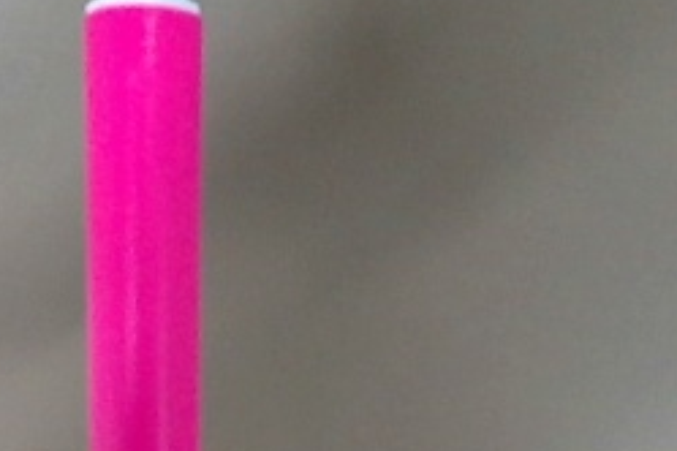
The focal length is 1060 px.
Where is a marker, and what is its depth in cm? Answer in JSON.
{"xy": [142, 23], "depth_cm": 12.6}
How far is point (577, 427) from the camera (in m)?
0.414
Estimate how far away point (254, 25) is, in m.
0.336
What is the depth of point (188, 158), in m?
0.134
